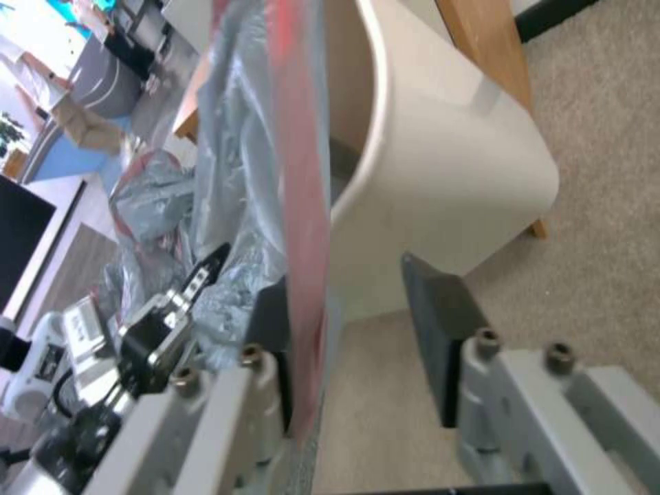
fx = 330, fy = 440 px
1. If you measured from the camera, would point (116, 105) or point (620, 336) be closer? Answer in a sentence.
It looks like point (620, 336) is nearer.
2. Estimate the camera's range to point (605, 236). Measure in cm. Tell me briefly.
Roughly 48.3 centimeters from the viewpoint.
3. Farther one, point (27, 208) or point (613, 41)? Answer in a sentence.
The farther one is point (27, 208).
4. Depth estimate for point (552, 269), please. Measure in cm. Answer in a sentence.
Its depth is about 51.2 centimeters.
